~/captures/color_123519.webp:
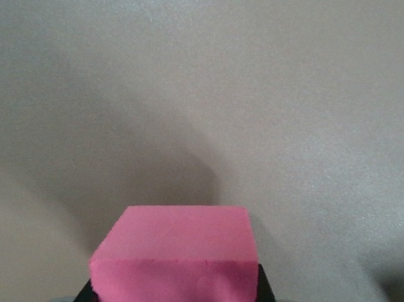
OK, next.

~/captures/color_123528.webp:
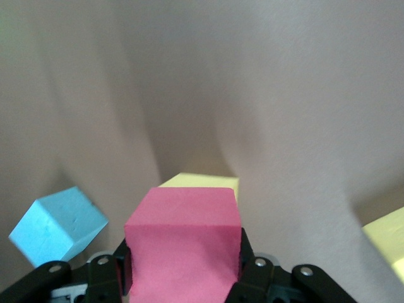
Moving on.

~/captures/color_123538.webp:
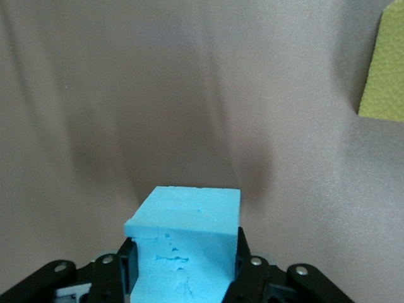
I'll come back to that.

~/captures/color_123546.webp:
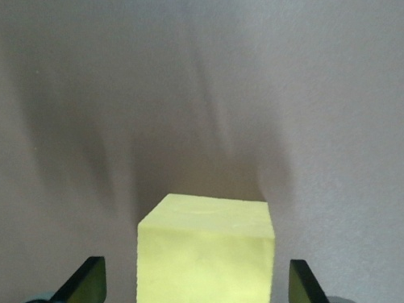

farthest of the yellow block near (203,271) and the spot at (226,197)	spot at (226,197)
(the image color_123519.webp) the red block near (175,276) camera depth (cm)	11.9
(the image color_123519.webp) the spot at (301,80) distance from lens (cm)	18.9
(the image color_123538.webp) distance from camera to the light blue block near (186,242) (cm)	12.5
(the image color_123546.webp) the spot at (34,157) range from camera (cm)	21.3
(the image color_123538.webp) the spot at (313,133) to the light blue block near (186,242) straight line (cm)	10.3
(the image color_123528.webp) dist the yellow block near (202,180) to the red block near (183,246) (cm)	12.8
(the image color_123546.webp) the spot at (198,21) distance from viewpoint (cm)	18.9
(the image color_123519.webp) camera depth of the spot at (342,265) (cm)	20.6
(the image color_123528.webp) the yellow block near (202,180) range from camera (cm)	24.7
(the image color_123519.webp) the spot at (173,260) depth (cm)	11.8
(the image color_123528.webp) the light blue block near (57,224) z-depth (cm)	24.9
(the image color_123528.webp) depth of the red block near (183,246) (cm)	12.1
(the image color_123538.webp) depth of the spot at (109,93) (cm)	18.0
